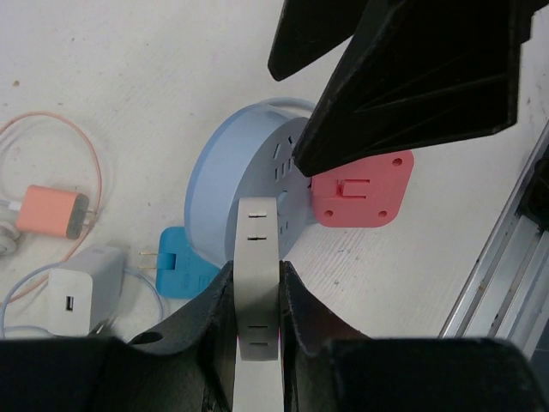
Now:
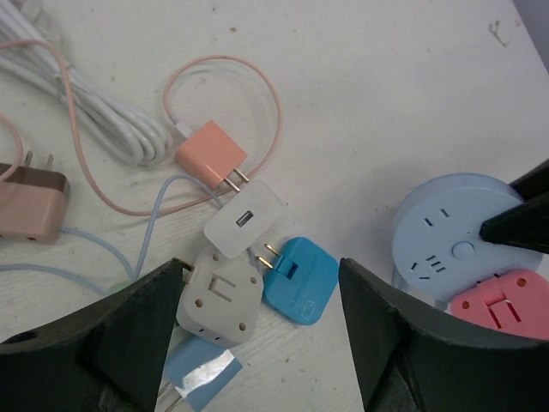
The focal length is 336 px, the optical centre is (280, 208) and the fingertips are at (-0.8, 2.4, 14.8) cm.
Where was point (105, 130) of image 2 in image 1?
out of view
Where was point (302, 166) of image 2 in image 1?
[146, 162]
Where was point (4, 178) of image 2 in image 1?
out of view
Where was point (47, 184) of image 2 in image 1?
out of view
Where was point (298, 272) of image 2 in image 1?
[178, 260]
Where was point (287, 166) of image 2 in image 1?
[133, 171]
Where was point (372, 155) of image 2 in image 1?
[212, 105]
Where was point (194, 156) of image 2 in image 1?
[32, 225]
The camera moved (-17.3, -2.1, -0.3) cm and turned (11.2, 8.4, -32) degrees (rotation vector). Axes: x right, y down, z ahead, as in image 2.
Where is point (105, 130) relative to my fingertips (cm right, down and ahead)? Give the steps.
Same point in image 1: out of view, so can't triangulate
Depth by eye ≈ 24.5 cm
Right of the camera ≈ -12.9 cm
Down from the camera ≈ -5.8 cm
From the fingertips = (right, down, depth) - fingertips = (-12.9, -5.8, 24.5) - (-0.8, 2.4, 14.8) = (-12.1, -8.2, 9.7) cm
Would closing now pinch that exact spot? no
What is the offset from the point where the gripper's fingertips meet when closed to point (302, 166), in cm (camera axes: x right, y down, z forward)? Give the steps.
Same point in image 1: (146, 162)
Lens distortion: small
With the camera's turn undone = (146, 162) rotated by (-11.2, -8.4, 32) degrees = (122, 144)
Parallax in x = 122 - 302 = -180 px
Pixels from centre = 122 - 280 = -158 px
Depth = (focal length · move right - pixels from centre · move ahead) / parallax = (336 · (-17.3) - (-158) · (-0.3)) / (-180) = (-5812.8 - 47.4) / (-180) = -5860.2 / (-180) = 32.6 cm
Right of the camera = (x - centre x) · depth / focal length = (302 - 280) · 32.6 / 336 = 2.1 cm
Down from the camera = (y - centre y) · depth / focal length = (166 - 208) · 32.6 / 336 = -4.1 cm
From the fingertips = (right, down, depth) - fingertips = (2.1, -4.1, 32.6) - (-0.8, 2.4, 14.8) = (2.9, -6.5, 17.8) cm
Would closing now pinch that exact spot? no
